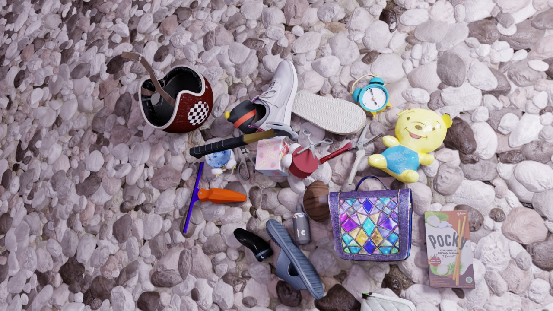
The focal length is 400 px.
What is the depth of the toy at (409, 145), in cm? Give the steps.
Opposite edges: (427, 109), (392, 176)
Real size across the view ~ 20.4 cm
Apparent size = sqrt((427 - 392)**2 + (176 - 109)**2) = 76 px
Depth = focal length * real size / apparent size = 400 * 20.4 / 76 = 107.4 cm
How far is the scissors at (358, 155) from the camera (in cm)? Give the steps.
Opposite edges: (382, 134), (348, 178)
Real size across the view ~ 16.0 cm
Apparent size = sqrt((382 - 348)**2 + (178 - 134)**2) = 56 px
Depth = focal length * real size / apparent size = 400 * 16.0 / 56 = 114.3 cm
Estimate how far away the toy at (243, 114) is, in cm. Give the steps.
Opposite edges: (237, 104), (254, 132)
Real size across the view ~ 10.5 cm
Apparent size = sqrt((254 - 237)**2 + (132 - 104)**2) = 33 px
Depth = focal length * real size / apparent size = 400 * 10.5 / 33 = 127.3 cm
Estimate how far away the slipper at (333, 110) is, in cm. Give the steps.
Opposite edges: (292, 105), (365, 123)
Real size across the view ~ 22.5 cm
Apparent size = sqrt((365 - 292)**2 + (123 - 105)**2) = 75 px
Depth = focal length * real size / apparent size = 400 * 22.5 / 75 = 120.0 cm
